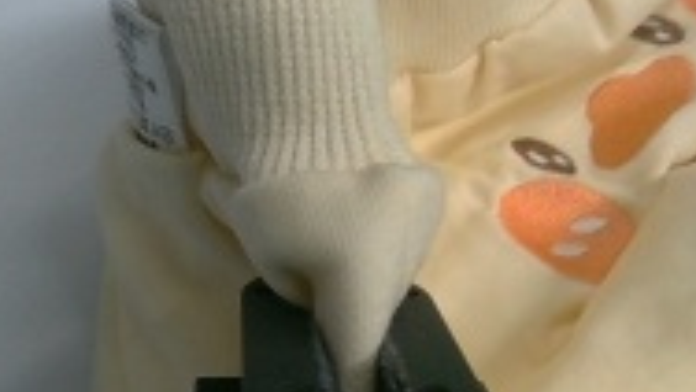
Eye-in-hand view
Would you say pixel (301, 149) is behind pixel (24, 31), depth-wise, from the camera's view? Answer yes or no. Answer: no
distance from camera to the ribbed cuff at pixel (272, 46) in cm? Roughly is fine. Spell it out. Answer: nine centimetres
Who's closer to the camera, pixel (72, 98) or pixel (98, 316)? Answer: pixel (98, 316)
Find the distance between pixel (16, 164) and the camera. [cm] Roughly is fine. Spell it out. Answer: seventeen centimetres
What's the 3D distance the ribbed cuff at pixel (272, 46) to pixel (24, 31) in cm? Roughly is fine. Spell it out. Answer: thirteen centimetres
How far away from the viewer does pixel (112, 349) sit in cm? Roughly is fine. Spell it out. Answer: fourteen centimetres
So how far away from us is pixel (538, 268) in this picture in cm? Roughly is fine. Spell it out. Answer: eighteen centimetres
